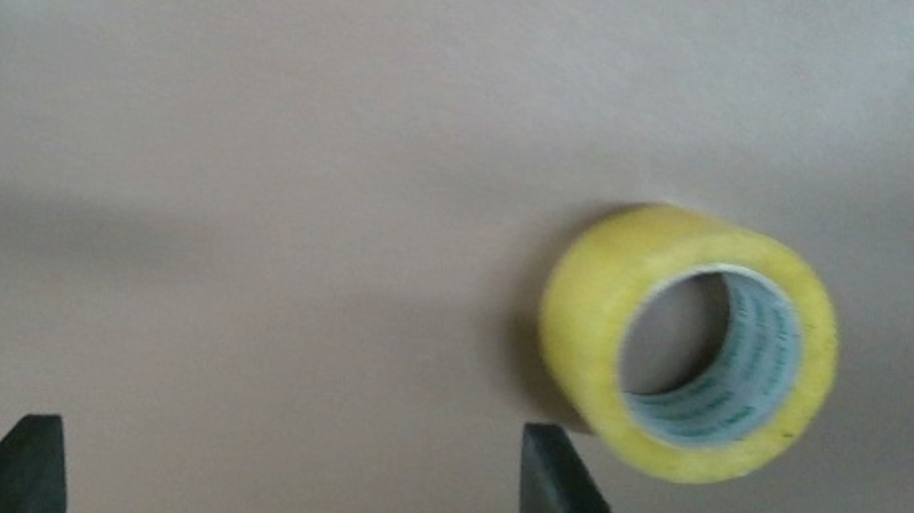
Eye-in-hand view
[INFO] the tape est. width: 0.124 meters
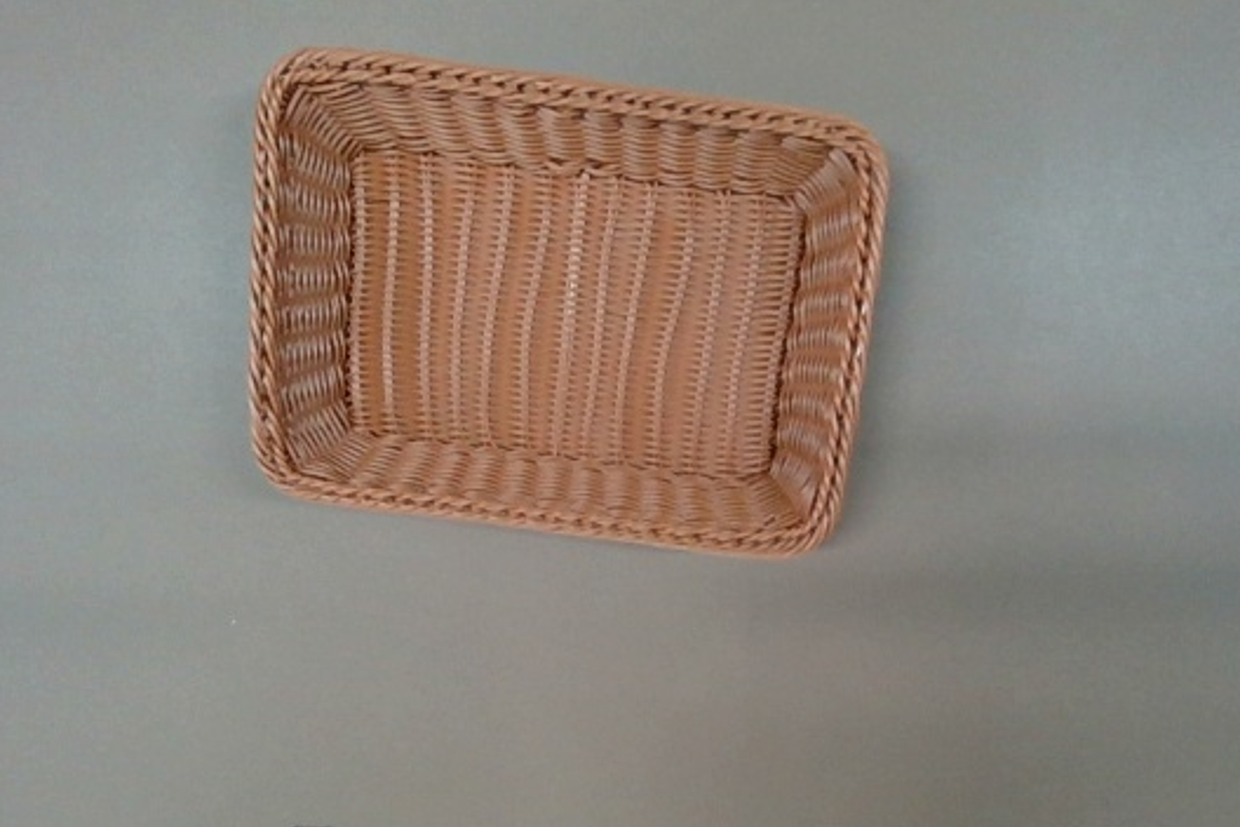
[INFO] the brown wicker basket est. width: 0.245 meters
